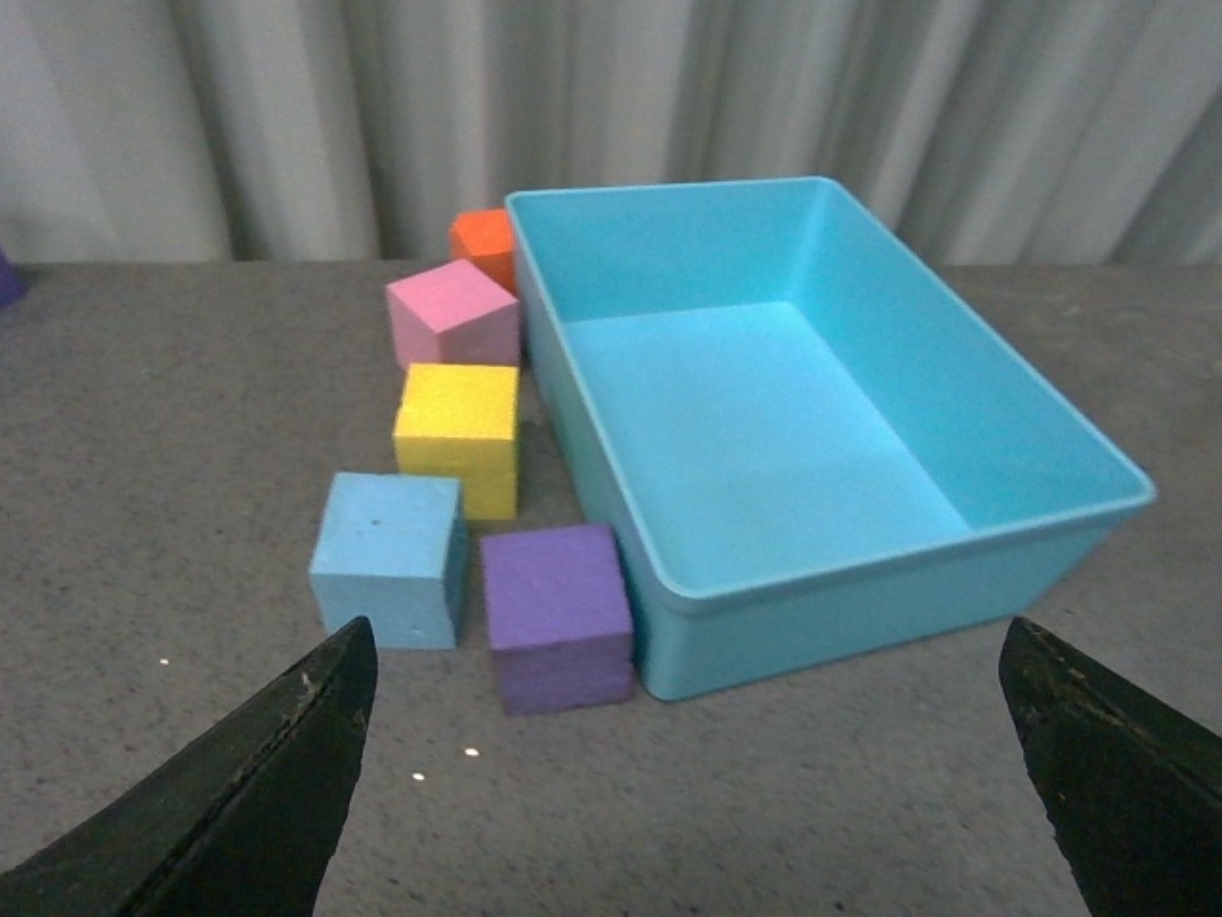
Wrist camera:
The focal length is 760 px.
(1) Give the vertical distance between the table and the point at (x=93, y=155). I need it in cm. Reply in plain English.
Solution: It's 8.4cm up.
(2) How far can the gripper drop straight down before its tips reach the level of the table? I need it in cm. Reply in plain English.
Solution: I'd estimate 23.9cm.
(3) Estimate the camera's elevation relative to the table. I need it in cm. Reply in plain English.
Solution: The camera is at 32.5cm.
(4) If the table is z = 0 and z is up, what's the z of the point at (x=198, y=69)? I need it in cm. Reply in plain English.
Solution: It's 13.0cm up.
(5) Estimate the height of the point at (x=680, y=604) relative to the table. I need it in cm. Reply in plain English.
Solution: It's 9.4cm up.
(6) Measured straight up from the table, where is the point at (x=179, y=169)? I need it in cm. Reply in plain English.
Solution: It's 7.0cm up.
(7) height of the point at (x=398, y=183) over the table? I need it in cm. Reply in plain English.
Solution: Its height is 4.3cm.
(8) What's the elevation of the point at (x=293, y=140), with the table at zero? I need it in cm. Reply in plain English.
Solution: It's 9.2cm up.
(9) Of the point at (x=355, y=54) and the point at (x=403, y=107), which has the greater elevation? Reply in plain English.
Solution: The point at (x=355, y=54) is higher.
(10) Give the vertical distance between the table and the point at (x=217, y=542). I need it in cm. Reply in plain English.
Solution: Its height is 0.0cm.
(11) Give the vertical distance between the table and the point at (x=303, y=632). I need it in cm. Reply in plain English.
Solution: Its height is 0.0cm.
